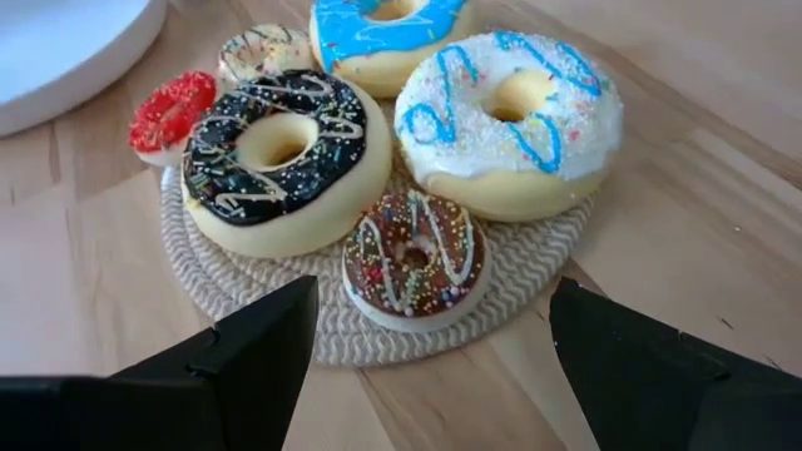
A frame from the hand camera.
Prompt: Passing an item from the spot of the pale donut at (516, 167) to the spot of the chocolate-iced donut at (316, 164), which image direction does it move: right or left?
Response: left

Prompt: To slide the pale donut at (516, 167) horizontally in the image until it touches the chocolate-iced donut at (316, 164), which way does the pale donut at (516, 167) move, right or left?
Response: left

